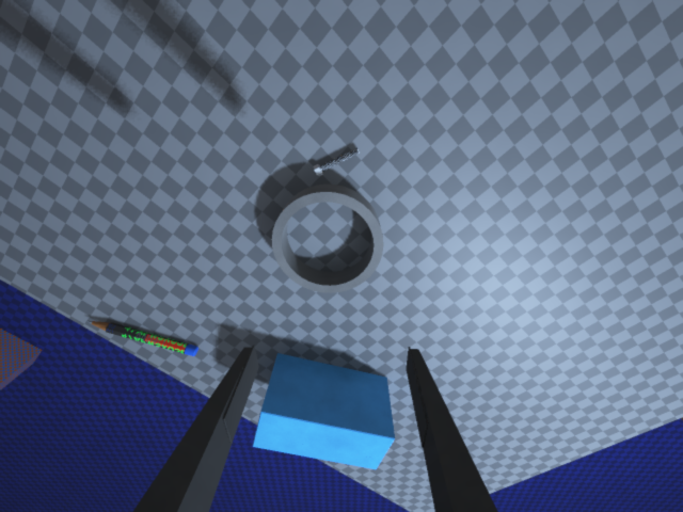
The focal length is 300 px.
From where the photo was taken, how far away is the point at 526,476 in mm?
434

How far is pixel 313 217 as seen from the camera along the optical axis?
0.257 meters

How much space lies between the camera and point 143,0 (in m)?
0.192

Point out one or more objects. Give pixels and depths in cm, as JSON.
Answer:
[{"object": "bolt", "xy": [334, 162], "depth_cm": 23.0}, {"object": "box", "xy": [326, 413], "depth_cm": 28.5}, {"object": "pencil", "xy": [146, 337], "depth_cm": 31.6}]

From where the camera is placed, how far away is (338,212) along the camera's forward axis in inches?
10.03

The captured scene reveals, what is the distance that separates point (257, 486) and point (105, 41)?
2245mm

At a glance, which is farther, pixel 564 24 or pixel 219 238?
pixel 219 238

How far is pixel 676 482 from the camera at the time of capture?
5.411ft

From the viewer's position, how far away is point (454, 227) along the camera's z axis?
0.847 feet

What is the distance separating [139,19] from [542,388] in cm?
50.8

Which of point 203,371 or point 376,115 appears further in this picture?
point 203,371

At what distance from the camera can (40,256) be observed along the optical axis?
0.283 metres

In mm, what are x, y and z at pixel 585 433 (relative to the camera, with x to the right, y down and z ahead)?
(317, 231, 385)

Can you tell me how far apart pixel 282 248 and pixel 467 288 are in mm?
180

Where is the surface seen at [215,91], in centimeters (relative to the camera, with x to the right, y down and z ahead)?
(-9.2, -11.9, 21.5)

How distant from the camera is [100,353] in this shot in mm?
1306

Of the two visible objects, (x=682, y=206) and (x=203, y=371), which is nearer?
(x=682, y=206)

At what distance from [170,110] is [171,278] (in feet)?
0.505
